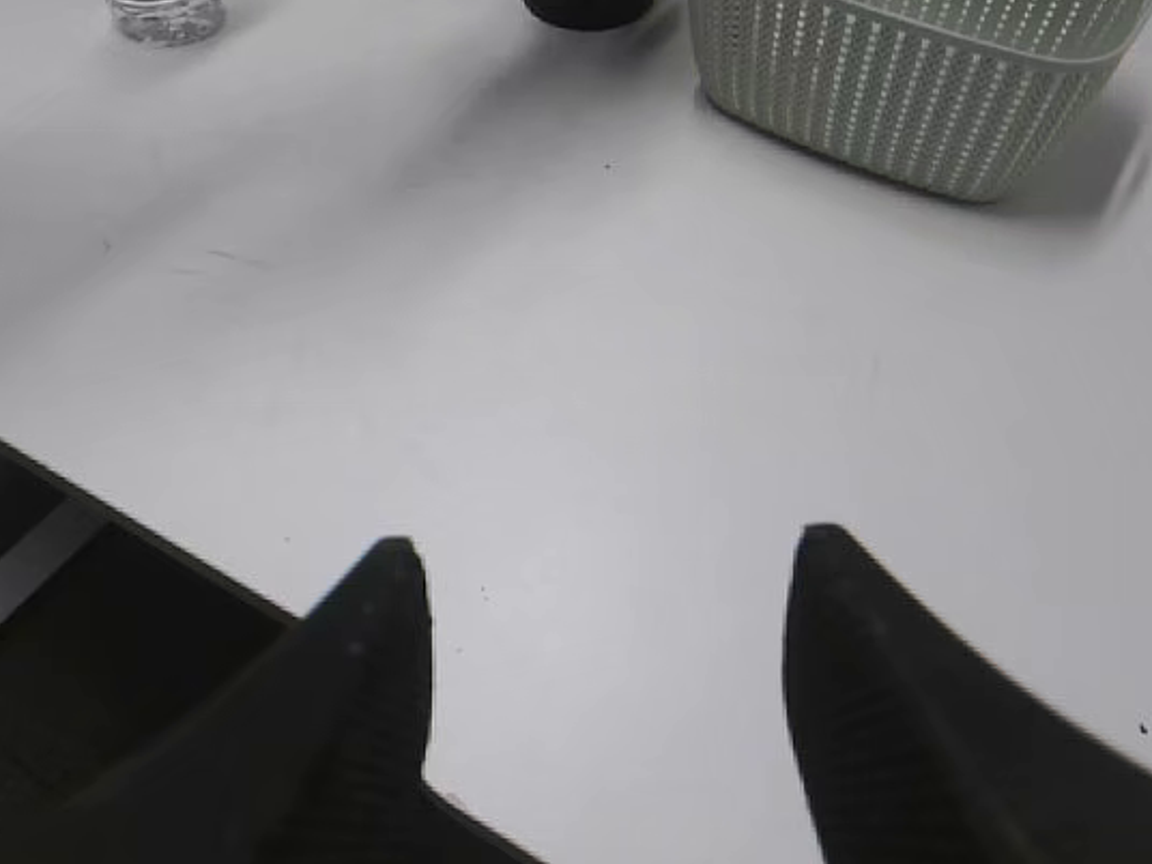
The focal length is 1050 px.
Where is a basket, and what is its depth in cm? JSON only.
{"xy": [927, 52], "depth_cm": 43.9}
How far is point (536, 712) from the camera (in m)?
0.34
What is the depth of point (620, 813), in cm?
32.1
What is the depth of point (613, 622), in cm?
36.0
